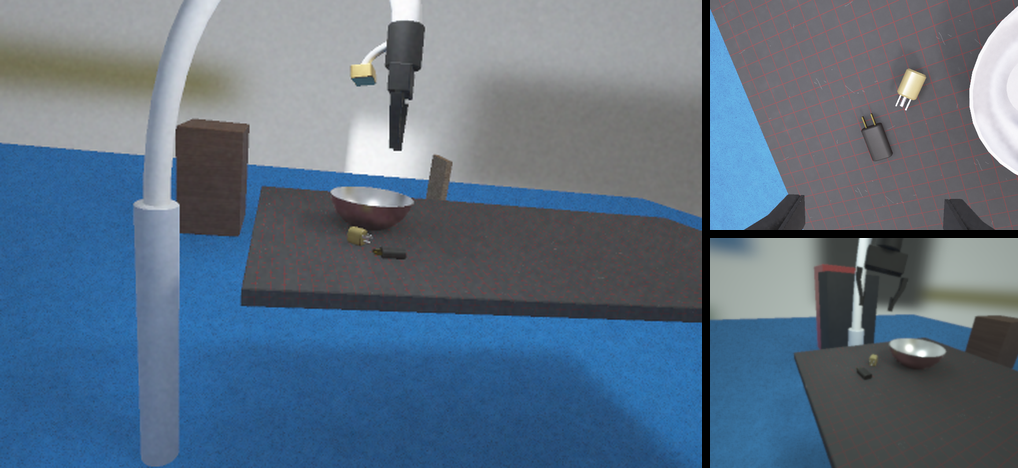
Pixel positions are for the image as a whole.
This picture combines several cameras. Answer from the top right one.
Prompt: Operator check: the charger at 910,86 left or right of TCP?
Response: Right.

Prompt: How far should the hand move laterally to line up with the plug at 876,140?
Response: 0.3 cm right.

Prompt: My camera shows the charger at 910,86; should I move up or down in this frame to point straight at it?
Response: Up.

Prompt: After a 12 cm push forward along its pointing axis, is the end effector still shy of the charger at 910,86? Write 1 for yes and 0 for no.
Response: 1

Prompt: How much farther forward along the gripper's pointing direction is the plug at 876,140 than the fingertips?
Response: Around 18.3 cm.

